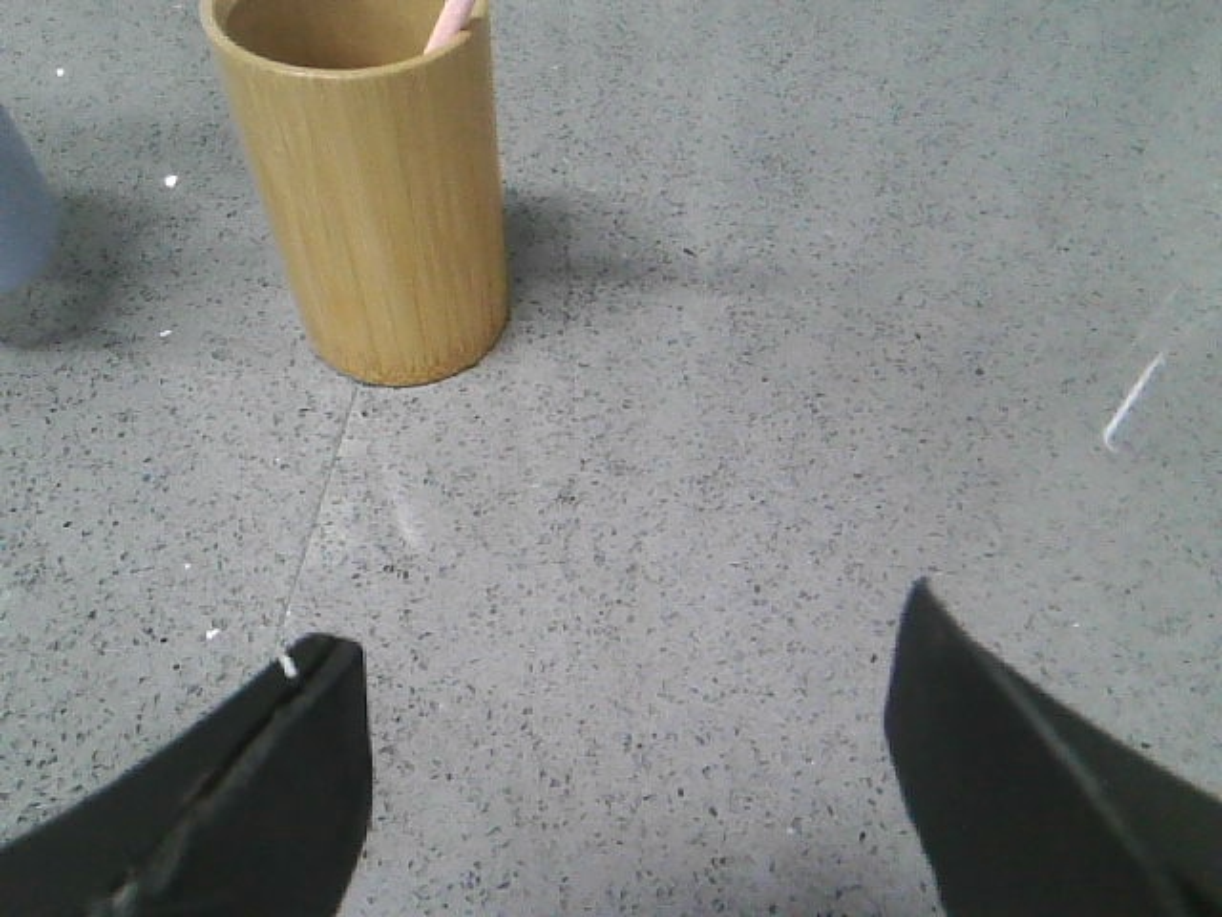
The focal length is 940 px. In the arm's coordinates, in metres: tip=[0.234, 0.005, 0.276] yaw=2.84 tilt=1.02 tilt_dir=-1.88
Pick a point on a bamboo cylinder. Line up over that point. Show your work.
Bamboo cylinder: pixel (367, 132)
Where the gripper would land: below the picture
Offset right in the picture ≈ -0.070 m
Offset up in the picture ≈ 0.185 m
Picture right, in the arm's axes = (cos(yaw), sin(yaw)) = (cos(2.84), sin(2.84)) = (-0.955, 0.297)
Picture up, in the arm's axes = (-sin(yaw), cos(yaw)) = (-0.297, -0.955)
Move = offset right × picture right + offset up × picture up = -0.070 × (-0.955, 0.297) + 0.185 × (-0.297, -0.955) = (0.012, -0.197) m
Goal = tip + move = (0.234, 0.005) + (0.012, -0.197) = (0.246, -0.192) m
Distance to move = √(0.012² + (-0.197)²) = 0.197 m
Already lined up (within 0.02 m)? 0.197 ≥ 0.02, so no
